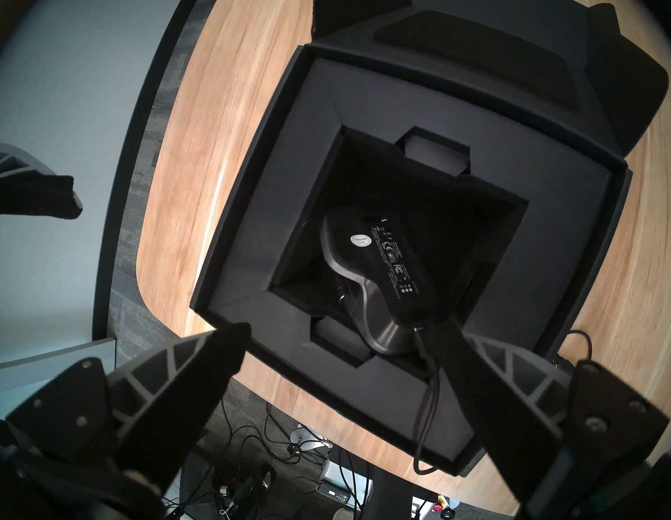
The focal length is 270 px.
In this image, the depth of the mouse @ x=386, y=264 is roughly 0.181 m.
Of the pair pixel x=215, y=373 and pixel x=379, y=374, the one farther out is pixel x=379, y=374.
The 3D distance between the mouse @ x=386, y=264 and pixel x=123, y=90 comes to 1.844 m.
